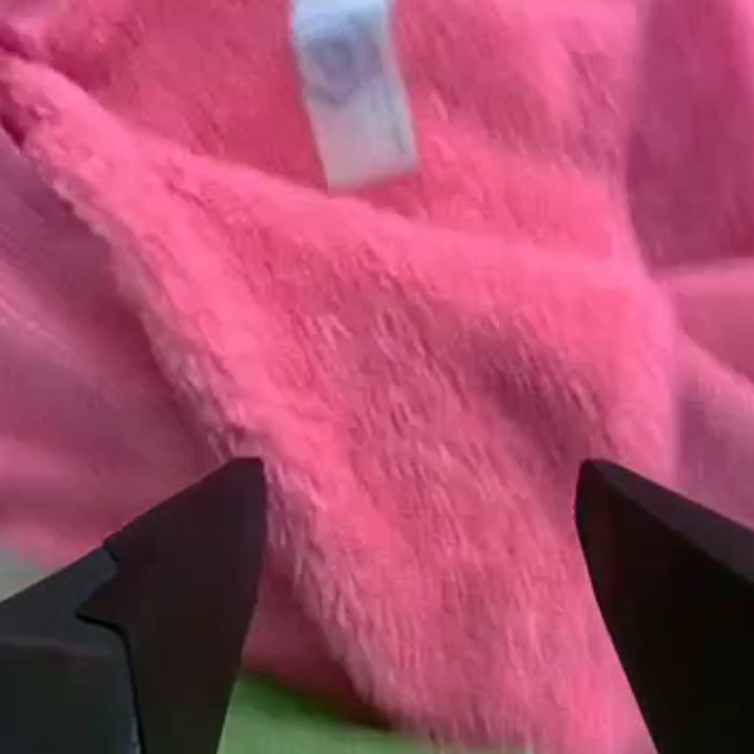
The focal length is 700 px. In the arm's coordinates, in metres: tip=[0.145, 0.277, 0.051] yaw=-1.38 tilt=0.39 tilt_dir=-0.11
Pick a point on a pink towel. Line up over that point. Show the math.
Pink towel: at (54, 294)
Where the gripper would land: (418, 485)
Offset right in the image ≈ -0.062 m
Offset up in the image ≈ 0.033 m
Image right, in the arm's axes = (cos(yaw), sin(yaw)) = (cos(-1.38), sin(-1.38)) = (0.190, -0.982)
Image up, in the arm's axes = (-sin(yaw), cos(yaw)) = (0.982, 0.190)
Move = offset right * image right + offset up * image up = -0.062 * (0.190, -0.982) + 0.033 * (0.982, 0.190) = (0.021, 0.067) m
Goal = tip + move = (0.145, 0.277) + (0.021, 0.067) = (0.166, 0.344) m
Length of the move = sqrt(0.021^2 + 0.067^2) = 0.070 m
Lined up to begin with (within 0.02 m)? 0.070 >= 0.02, so no
